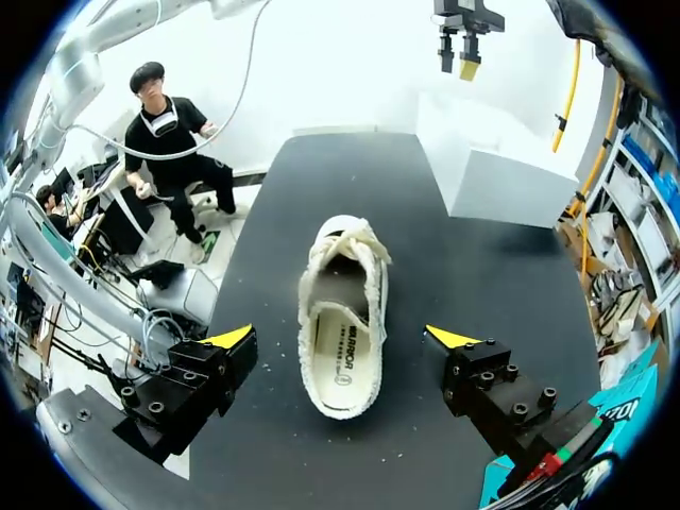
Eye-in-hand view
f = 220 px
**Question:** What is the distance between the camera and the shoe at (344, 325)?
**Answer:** Looks like 24.7 centimetres.

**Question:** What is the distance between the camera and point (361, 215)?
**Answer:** Looks like 38.8 centimetres.

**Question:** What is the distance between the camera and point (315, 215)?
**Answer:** Looks like 39.5 centimetres.

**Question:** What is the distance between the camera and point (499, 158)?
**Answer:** Looks like 25.9 centimetres.

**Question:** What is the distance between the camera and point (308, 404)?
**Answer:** Looks like 21.3 centimetres.

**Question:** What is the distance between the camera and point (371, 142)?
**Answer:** Looks like 55.8 centimetres.

